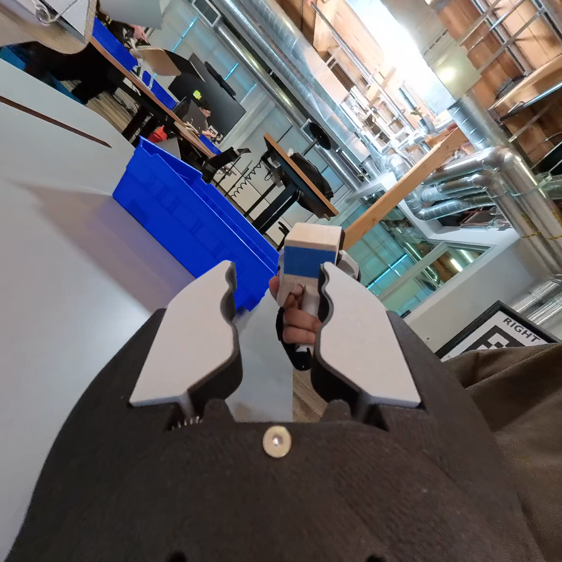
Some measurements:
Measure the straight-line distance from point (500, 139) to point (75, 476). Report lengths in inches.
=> 128.4 in
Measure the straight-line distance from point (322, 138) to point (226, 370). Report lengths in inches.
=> 139.0 in
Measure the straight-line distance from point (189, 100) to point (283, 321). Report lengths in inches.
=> 172.8 in
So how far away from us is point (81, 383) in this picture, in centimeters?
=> 15.8 cm
